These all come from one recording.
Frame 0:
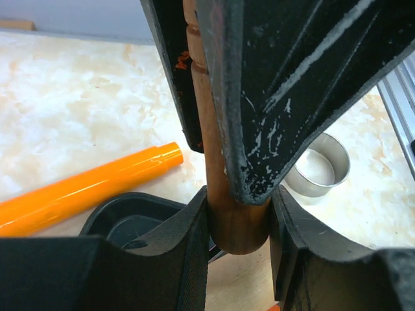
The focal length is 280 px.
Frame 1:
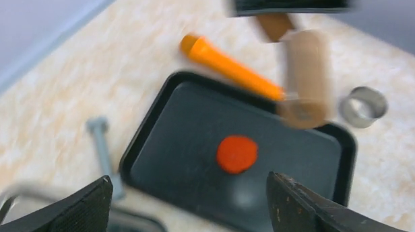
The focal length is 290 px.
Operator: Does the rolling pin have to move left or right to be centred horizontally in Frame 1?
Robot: left
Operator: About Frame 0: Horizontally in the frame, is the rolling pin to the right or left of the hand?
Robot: left
